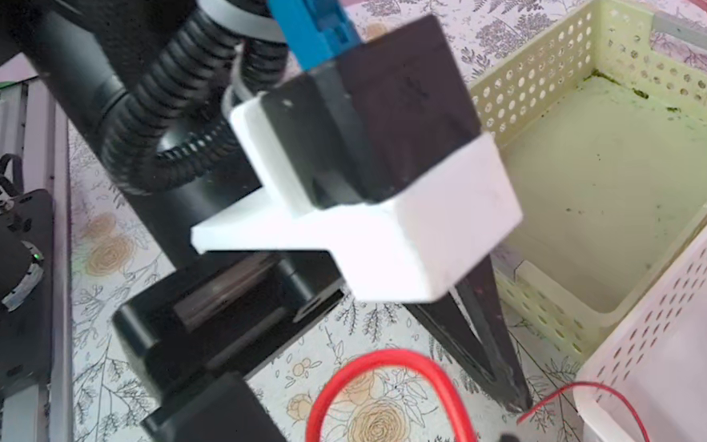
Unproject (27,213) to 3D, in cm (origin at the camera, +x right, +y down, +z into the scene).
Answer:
(-28.2, -1.2, 57.9)

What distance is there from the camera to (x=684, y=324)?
346mm

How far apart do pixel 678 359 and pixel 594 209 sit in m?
0.133

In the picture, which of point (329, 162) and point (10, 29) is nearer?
point (329, 162)

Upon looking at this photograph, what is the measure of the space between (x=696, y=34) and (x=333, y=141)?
458 mm

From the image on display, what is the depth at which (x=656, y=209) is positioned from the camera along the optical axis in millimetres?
408

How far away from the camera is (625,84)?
50.3 cm

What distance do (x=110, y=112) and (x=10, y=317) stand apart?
377 mm

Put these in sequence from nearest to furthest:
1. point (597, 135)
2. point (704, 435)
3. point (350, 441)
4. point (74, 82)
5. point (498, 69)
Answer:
point (74, 82) → point (704, 435) → point (350, 441) → point (498, 69) → point (597, 135)

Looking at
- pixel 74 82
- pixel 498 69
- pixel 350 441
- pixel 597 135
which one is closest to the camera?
pixel 74 82

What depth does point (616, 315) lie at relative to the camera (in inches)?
11.18

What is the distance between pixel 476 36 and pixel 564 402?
420 millimetres

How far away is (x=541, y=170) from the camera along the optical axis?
0.465 m

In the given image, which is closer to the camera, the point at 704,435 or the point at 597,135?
the point at 704,435

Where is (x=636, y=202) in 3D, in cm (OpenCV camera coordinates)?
(23.9, -1.4, 41.7)

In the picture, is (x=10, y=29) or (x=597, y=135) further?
(x=597, y=135)

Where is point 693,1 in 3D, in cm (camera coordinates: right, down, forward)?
(42.0, -25.6, 57.4)

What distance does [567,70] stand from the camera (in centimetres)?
49.9

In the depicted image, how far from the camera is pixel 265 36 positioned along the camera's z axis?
122 mm

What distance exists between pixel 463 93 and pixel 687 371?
0.325 m

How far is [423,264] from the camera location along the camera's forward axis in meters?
0.100

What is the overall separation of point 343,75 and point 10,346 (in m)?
0.471

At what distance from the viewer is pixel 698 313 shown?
1.144 ft
